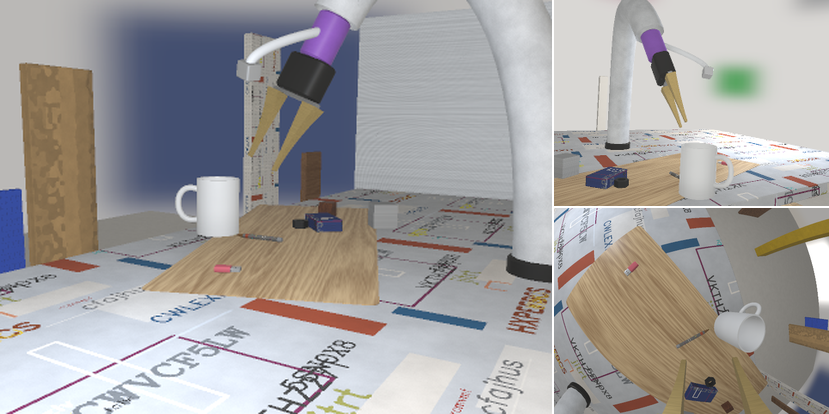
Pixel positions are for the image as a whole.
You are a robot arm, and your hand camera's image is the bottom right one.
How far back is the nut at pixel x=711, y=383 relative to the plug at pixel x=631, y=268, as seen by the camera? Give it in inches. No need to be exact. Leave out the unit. 2
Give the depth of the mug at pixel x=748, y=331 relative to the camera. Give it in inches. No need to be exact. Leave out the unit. 10
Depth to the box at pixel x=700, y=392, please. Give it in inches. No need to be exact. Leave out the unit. 10
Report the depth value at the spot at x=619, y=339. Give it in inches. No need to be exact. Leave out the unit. 9
